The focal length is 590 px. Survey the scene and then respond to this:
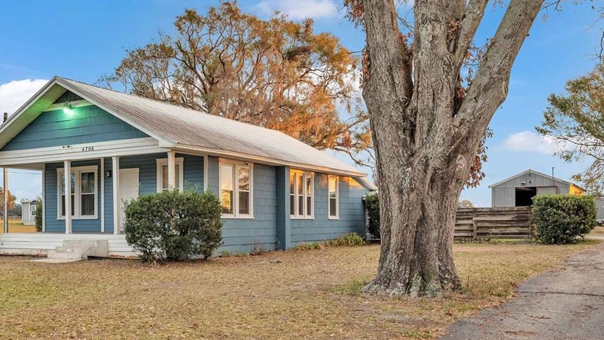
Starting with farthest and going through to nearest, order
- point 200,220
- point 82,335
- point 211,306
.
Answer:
point 200,220 > point 211,306 > point 82,335

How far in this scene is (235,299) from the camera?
29.2 ft

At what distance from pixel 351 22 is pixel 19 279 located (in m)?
8.19

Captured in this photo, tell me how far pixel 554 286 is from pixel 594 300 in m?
1.48

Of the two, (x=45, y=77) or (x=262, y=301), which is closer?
(x=262, y=301)

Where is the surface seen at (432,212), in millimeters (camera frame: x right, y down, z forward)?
(1980, 651, 9129)

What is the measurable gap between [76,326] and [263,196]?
12.2 meters

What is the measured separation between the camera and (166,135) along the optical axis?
48.1 feet

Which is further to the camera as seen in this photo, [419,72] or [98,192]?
[98,192]

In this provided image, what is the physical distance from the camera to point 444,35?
9239 millimetres

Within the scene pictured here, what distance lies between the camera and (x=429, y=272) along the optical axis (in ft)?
29.9

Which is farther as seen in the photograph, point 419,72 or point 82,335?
point 419,72

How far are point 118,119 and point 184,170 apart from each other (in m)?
2.33

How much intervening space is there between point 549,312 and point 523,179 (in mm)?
33507

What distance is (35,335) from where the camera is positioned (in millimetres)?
6387

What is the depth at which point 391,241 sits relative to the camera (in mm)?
9314

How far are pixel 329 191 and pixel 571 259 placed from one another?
967 centimetres

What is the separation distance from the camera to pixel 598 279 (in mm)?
11252

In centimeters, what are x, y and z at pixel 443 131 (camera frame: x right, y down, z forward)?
(210, -56, 896)

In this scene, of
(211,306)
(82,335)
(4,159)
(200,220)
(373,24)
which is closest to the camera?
(82,335)

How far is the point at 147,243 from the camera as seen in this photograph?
46.4 ft

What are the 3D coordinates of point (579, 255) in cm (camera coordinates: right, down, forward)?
(763, 236, 1678)

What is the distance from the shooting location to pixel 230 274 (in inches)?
481
